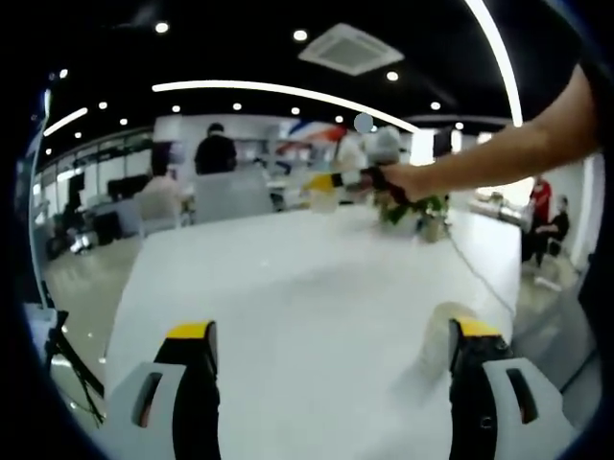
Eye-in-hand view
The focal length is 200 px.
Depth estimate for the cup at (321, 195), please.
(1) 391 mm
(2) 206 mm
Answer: 1
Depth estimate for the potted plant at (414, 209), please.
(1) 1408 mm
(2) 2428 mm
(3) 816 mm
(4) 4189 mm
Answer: 3
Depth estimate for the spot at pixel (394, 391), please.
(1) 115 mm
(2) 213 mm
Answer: 2
